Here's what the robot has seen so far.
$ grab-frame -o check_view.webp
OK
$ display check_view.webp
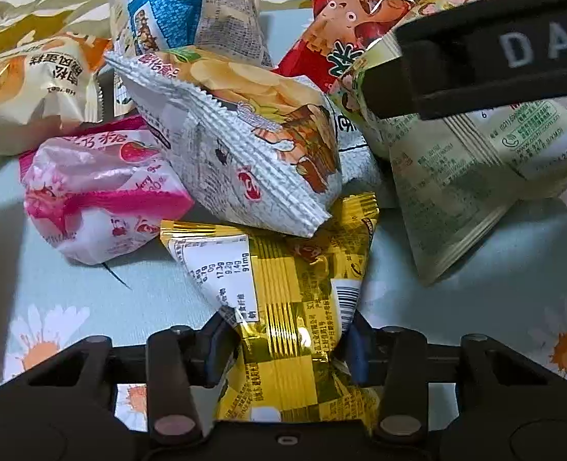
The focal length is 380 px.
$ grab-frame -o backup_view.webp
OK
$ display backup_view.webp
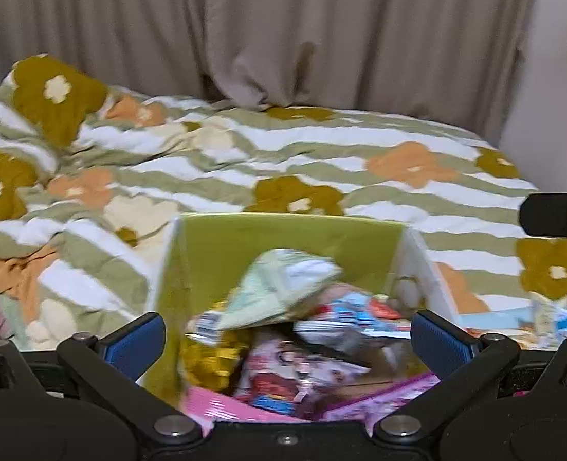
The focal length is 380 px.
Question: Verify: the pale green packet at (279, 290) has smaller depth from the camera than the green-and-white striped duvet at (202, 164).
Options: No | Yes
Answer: Yes

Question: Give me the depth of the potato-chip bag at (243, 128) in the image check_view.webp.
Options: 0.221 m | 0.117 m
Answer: 0.117 m

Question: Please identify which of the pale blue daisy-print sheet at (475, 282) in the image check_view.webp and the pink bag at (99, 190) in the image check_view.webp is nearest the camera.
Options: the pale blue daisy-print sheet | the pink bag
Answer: the pink bag

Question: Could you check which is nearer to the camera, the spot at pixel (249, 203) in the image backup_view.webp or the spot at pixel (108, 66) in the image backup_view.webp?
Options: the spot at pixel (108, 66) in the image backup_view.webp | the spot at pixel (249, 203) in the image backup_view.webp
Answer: the spot at pixel (249, 203) in the image backup_view.webp

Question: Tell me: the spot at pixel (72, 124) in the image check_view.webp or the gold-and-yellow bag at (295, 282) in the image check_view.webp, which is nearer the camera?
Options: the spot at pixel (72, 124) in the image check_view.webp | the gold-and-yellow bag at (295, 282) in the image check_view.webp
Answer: the gold-and-yellow bag at (295, 282) in the image check_view.webp

